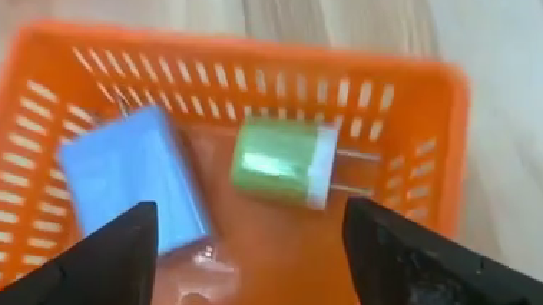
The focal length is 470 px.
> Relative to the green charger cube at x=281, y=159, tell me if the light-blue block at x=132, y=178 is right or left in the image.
left
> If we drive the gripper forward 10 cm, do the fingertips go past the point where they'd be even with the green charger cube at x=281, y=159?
yes
